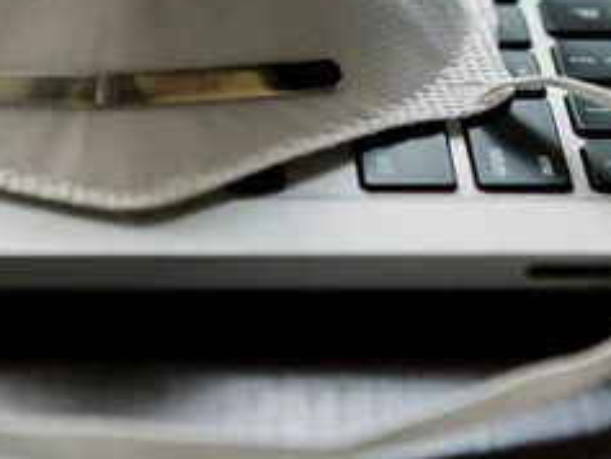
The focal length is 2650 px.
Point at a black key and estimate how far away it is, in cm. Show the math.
Position in the image: (519, 150)
Opposite edges: (467, 125), (571, 176)
Apparent span = sqrt((571 - 467)^2 + (176 - 125)^2) = 116 px
Real span ≈ 1.8 cm
Distance = focal length * real span / apparent span = 2650 * 1.8 / 116 = 41.1 cm
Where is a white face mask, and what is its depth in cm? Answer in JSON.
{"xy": [99, 42], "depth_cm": 40.8}
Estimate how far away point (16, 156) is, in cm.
40.6
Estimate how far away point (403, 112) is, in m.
0.42
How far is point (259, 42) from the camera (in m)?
0.42
